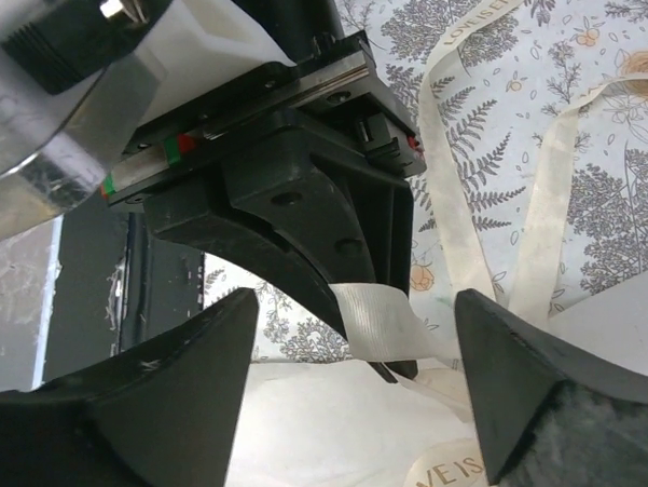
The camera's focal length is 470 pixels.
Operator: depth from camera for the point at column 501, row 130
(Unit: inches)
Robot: ~12.9 inches.
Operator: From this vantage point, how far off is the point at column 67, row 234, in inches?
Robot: ~15.0 inches.
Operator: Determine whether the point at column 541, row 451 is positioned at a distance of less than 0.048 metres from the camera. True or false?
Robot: False.
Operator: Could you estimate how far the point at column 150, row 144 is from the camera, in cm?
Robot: ~12.4 centimetres.
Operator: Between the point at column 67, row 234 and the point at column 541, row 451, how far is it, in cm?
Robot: ~38.9 centimetres.
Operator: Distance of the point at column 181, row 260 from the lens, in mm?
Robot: ~354 millimetres.
